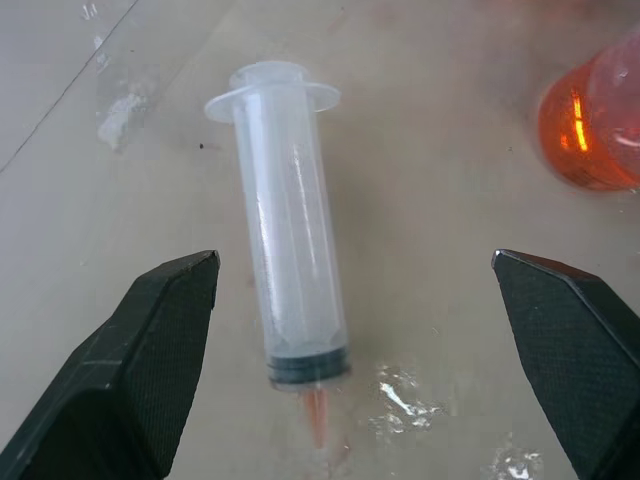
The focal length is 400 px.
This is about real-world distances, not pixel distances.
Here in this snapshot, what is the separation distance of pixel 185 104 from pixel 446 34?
0.416ft

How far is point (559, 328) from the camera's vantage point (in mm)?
74

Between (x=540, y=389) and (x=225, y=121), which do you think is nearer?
(x=540, y=389)

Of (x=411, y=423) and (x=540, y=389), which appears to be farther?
(x=411, y=423)

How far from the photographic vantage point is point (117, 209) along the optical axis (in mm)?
174

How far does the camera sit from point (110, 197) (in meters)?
0.175

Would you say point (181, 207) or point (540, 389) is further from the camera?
point (181, 207)

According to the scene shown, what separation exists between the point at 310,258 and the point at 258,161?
4.3 cm

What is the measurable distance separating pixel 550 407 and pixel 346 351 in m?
0.082

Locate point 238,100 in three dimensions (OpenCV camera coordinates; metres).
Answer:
(-0.033, -0.058, 0.161)

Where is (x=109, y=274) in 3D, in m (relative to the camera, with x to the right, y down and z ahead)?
(-0.091, 0.014, 0.171)

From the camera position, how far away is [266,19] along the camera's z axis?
18.5 centimetres

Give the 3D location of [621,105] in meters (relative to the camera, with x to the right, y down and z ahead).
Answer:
(0.113, -0.051, 0.145)

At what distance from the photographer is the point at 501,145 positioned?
0.599 ft

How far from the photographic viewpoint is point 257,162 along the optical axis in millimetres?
153

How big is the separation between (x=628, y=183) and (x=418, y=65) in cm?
10.4

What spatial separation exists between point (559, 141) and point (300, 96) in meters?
0.115

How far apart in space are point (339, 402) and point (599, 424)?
0.379ft

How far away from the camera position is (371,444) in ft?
0.546

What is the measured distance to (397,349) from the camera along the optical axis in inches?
6.59

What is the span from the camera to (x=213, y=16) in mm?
184
